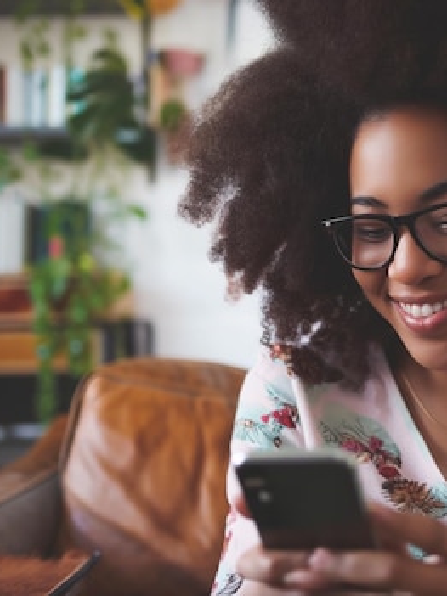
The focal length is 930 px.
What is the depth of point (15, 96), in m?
3.180
